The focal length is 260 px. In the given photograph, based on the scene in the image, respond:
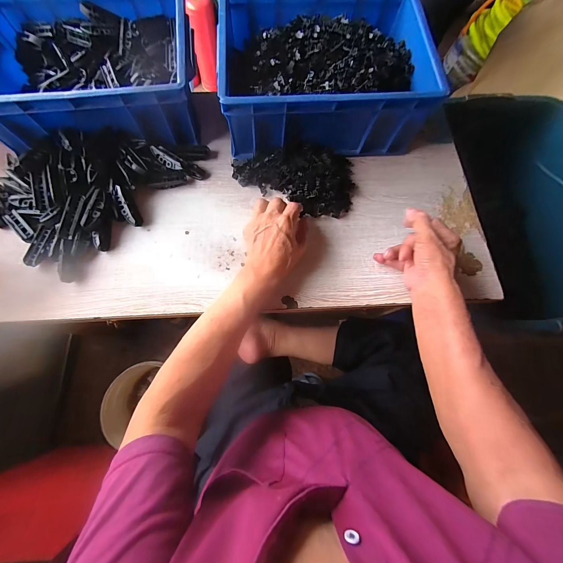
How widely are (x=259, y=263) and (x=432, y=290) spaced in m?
0.235

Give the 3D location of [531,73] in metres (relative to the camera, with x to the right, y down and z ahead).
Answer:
(1.067, -0.895, 1.156)

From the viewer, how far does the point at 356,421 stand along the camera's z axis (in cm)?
38.5

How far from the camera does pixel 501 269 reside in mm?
856

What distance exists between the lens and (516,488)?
272 millimetres

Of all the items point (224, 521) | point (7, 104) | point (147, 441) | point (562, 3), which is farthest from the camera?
point (562, 3)

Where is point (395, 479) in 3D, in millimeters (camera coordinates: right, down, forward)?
(115, 202, 285)

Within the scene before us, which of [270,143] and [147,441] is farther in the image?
[270,143]

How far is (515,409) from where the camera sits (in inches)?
11.86

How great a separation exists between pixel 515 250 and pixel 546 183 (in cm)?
18.9

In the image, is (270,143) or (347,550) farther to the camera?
(270,143)

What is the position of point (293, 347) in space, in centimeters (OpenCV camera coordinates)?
(2.4, 14.0, 58.1)

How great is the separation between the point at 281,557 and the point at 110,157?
53.9 centimetres

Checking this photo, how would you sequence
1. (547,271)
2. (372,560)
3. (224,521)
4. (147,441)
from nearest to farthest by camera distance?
(372,560) → (224,521) → (147,441) → (547,271)

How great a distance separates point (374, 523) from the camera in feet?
0.760

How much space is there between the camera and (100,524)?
0.706ft

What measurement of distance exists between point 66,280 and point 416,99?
60.5 centimetres

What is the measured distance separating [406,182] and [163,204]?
44.3 cm

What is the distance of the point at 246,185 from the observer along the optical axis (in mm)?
471

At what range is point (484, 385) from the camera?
31.0 cm

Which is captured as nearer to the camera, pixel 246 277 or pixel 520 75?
pixel 246 277

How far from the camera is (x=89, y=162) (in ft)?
1.316

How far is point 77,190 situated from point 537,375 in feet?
5.100
